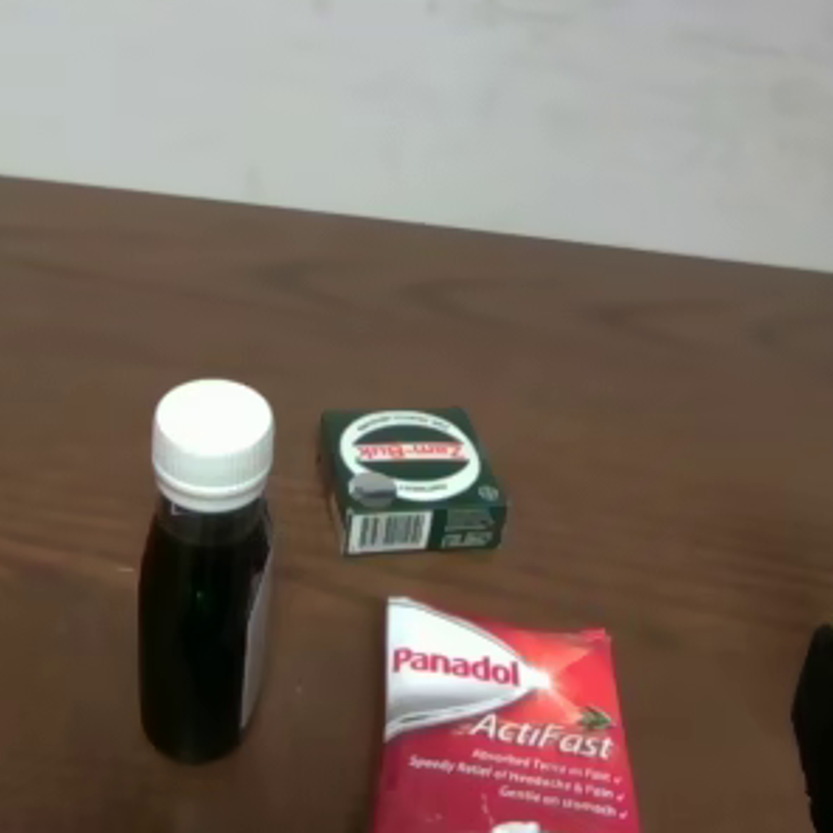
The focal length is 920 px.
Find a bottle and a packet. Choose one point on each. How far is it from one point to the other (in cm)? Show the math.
Bottle: at (206, 561), depth: about 22.9 cm
Packet: at (507, 786), depth: about 23.3 cm
Difference across the image: about 9.7 cm
Depth difference = 23.3 - 22.9 = 0.4 cm
Straight-line distance = sqrt(difference across the image^2 + depth difference^2) = sqrt(9.7^2 + 0.4^2) = 9.7 cm
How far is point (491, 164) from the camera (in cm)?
58.6
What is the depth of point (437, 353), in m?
0.480
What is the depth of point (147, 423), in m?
0.403
